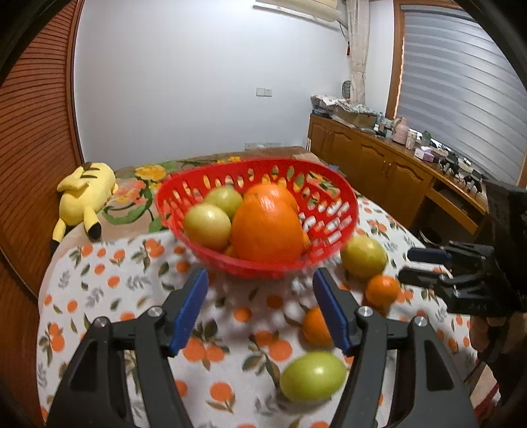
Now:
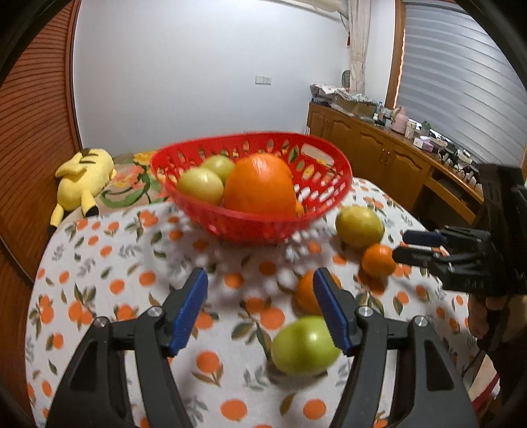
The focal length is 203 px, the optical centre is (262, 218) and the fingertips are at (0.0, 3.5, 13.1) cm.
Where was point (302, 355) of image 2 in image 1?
[308, 382]
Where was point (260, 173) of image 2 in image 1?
[267, 213]
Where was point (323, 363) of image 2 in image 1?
[328, 390]
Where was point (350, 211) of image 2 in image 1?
[355, 242]
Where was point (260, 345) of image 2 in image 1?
[269, 376]
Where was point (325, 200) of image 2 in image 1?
[331, 232]
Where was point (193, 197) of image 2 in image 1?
[200, 235]
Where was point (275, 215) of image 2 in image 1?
[283, 256]
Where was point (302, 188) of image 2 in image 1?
[307, 216]
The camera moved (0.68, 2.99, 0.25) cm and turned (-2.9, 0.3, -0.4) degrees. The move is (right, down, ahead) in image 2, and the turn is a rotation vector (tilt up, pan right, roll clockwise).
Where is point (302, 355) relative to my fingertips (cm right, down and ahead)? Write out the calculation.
Match in image 1: (308, 382)
Lens distortion: too large to triangulate
Depth ≈ 11.8 cm
Right of the camera ≈ 2.8 cm
Down from the camera ≈ 9.7 cm
Offset = (right, down, depth) - fingertips = (2.8, 9.7, 11.8) - (0.0, 3.5, 13.1) = (2.8, 6.2, -1.3) cm
Between the fingers? no
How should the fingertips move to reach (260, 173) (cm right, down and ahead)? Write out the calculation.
Match in image 1: (267, 213)
Lens distortion: small
With the camera's turn undone = (267, 213) rotated by (2.9, -0.3, 0.4) degrees = (266, 203)
Shift in y = 203 - 173 = 30 px
Pixels from centre = 203 - 218 = -15 px
Depth = (focal length * move down - pixels from centre * move ahead) / shift = (203 * 2.99 - (-15) * 0.25) / 30 = (606.97 - (-3.75)) / 30 = 610.72 / 30 = 20.4 cm
Right of the camera = (x - centre x) * depth / focal length = (260 - 262) * 20.4 / 203 = -0.2 cm
Down from the camera = (y - centre y) * depth / focal length = (173 - 218) * 20.4 / 203 = -4.5 cm
Offset = (right, down, depth) - fingertips = (-0.2, -4.5, 20.4) - (0.0, 3.5, 13.1) = (-0.2, -8.0, 7.3) cm
Between the fingers? no
